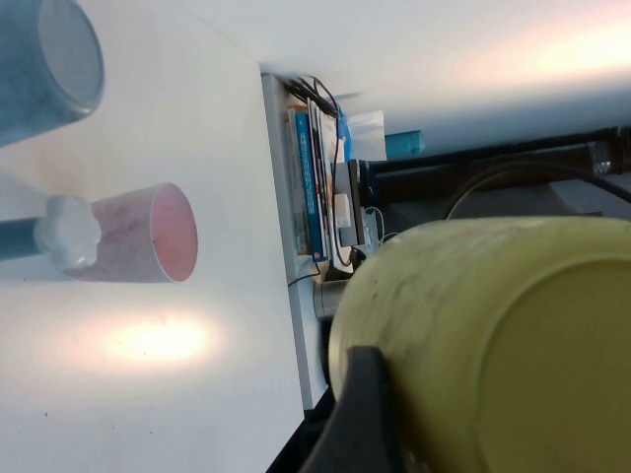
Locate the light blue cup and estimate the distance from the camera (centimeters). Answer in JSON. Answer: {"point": [44, 59], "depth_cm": 25.7}
